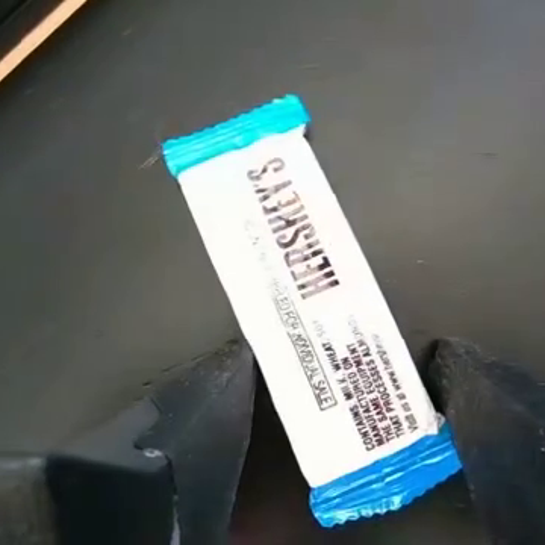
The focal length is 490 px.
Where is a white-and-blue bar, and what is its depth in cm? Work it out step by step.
Location: (311, 303)
Edges: (232, 118), (396, 507)
Span in pixels = sqrt((396 - 232)**2 + (507 - 118)**2) = 422 px
Real span ~ 8.3 cm
Distance from the camera = focal length * real span / span in pixels = 490 * 8.3 / 422 = 9.6 cm
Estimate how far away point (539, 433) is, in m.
0.067
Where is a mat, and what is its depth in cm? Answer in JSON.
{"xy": [31, 288], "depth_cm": 10.1}
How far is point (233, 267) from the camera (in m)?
0.097
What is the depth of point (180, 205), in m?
0.102
